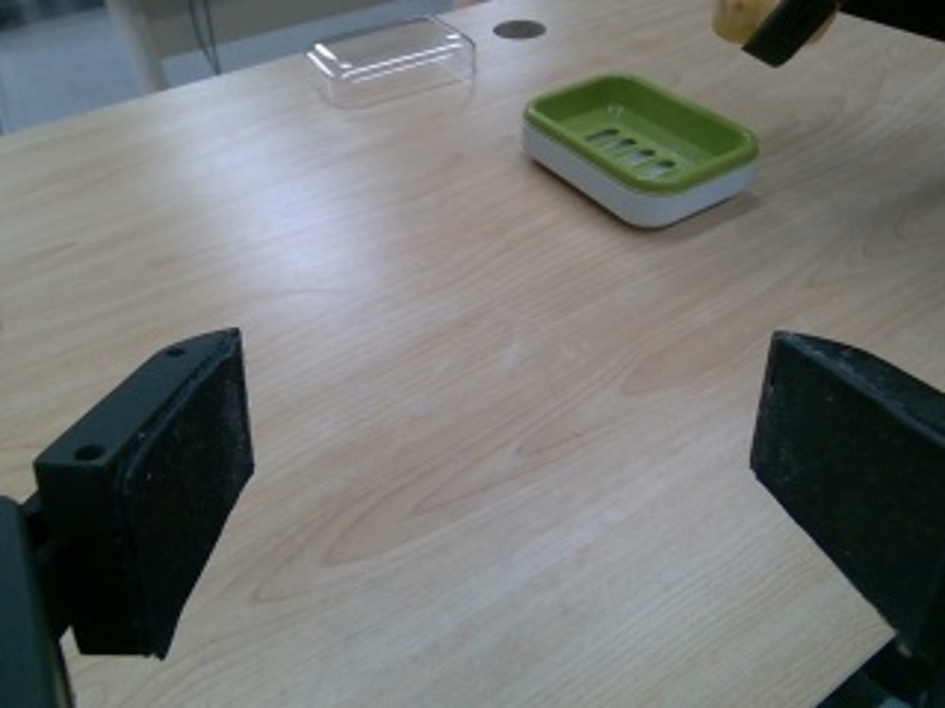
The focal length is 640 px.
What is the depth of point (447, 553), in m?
0.241
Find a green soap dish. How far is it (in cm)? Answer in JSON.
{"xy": [657, 154], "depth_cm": 41.2}
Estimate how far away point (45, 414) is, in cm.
30.3
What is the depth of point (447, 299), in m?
0.343
